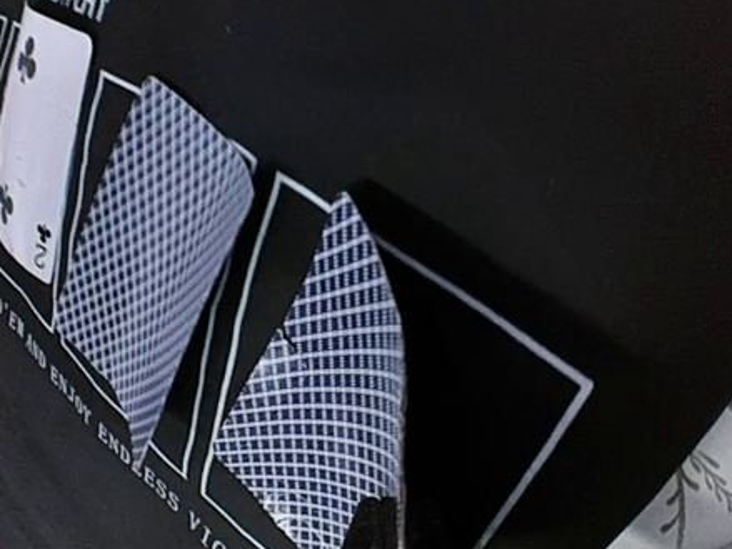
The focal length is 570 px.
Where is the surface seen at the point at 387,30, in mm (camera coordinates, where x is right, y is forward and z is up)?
(4, 94, 43)

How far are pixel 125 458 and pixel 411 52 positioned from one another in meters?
0.15

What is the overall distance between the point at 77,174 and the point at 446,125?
4.69 inches

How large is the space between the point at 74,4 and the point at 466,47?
132 mm

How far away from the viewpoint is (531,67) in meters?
0.08

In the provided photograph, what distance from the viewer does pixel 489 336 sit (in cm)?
9.2

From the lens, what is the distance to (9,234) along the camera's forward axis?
0.18m

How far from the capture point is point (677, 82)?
0.07 m

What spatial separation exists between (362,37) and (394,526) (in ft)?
0.28

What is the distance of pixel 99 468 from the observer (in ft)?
0.60

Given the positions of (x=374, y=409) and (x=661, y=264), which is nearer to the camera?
(x=661, y=264)

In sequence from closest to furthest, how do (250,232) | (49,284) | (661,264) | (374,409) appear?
1. (661,264)
2. (374,409)
3. (250,232)
4. (49,284)

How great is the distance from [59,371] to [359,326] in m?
0.14

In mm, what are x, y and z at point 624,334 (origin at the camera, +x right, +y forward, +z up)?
(39, 80, -10)

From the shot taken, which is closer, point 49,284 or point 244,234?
point 244,234

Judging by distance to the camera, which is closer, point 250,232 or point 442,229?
point 442,229

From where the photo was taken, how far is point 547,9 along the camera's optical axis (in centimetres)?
7.8

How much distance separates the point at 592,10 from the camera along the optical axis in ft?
0.24

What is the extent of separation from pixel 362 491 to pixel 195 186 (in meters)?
0.07

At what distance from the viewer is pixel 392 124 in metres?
0.10

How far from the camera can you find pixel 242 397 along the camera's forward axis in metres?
0.12

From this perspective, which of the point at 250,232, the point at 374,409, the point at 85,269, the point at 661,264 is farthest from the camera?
the point at 85,269

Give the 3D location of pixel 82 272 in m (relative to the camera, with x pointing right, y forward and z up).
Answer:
(-0.081, 0.149, -0.001)
